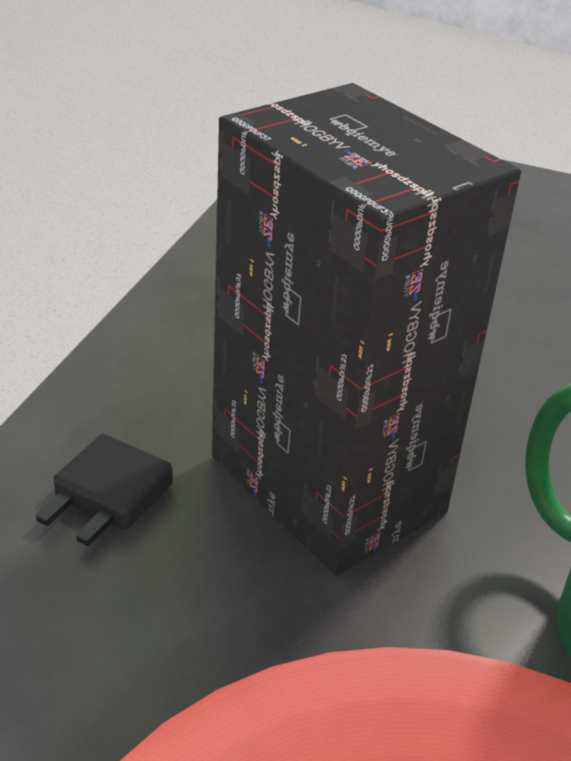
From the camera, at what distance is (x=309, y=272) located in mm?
382

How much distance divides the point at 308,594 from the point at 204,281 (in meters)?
0.247

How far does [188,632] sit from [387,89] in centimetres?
278.0

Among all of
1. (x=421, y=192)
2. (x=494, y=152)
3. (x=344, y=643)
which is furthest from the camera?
(x=494, y=152)

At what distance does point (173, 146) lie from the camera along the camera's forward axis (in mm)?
2628

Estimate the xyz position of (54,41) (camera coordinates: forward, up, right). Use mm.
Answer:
(3153, 1028, -701)

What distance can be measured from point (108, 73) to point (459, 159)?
9.130 feet

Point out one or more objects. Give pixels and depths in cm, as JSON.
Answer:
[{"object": "box", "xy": [351, 312], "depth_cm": 37.0}]

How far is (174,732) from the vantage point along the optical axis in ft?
1.180

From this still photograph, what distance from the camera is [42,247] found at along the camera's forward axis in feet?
7.235

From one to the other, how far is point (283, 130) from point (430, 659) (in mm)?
206

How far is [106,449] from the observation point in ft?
1.569

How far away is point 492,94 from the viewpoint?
303.0cm

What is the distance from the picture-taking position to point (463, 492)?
1.612ft

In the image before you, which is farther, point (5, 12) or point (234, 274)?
point (5, 12)

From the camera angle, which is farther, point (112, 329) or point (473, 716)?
point (112, 329)

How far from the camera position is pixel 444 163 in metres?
0.373

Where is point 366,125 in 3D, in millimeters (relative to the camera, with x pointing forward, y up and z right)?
(394, 97, 31)
